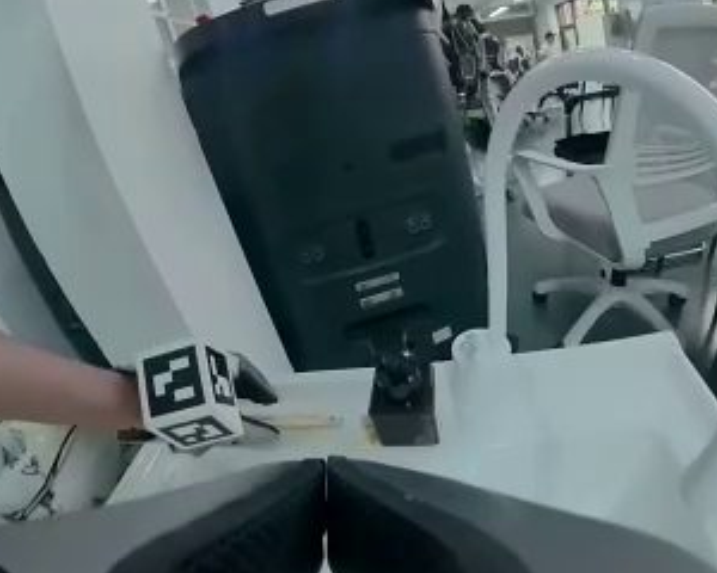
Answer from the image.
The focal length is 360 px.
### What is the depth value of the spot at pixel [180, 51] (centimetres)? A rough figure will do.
51 centimetres

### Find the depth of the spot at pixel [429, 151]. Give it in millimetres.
694 millimetres

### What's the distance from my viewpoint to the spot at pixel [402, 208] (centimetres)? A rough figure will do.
73 centimetres

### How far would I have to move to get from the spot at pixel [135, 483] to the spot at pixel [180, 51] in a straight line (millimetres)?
678 millimetres

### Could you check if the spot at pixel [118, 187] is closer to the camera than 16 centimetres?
No

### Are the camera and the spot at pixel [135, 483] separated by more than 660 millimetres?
No

